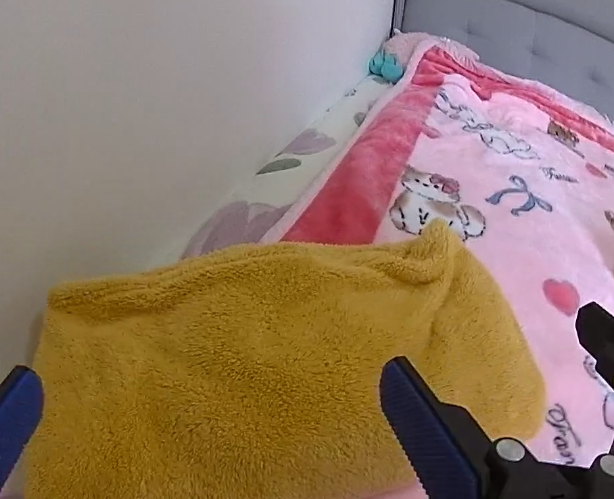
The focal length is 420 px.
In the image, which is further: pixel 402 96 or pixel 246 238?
pixel 402 96

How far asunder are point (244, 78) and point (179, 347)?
54.2cm

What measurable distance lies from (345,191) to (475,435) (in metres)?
0.631

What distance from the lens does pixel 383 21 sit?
1500 mm

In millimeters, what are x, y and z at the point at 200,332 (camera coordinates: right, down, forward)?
(-85, 67, 326)

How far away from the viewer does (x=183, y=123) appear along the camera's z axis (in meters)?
0.586

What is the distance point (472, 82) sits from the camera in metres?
1.300

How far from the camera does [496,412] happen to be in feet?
1.101

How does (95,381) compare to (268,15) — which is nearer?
(95,381)

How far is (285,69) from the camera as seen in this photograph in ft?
2.750

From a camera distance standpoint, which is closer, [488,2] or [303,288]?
[303,288]

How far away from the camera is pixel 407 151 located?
2.859 ft

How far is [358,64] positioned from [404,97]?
0.891 ft

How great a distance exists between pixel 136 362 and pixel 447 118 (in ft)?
3.424

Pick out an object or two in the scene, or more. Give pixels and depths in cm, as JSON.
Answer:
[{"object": "mustard-yellow fleece garment", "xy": [254, 395], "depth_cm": 29.5}, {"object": "white wall", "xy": [17, 71], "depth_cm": 29.7}]

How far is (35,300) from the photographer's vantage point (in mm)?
423

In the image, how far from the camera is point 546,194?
0.842 m

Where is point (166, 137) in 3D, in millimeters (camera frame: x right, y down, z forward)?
(-198, -163, 561)
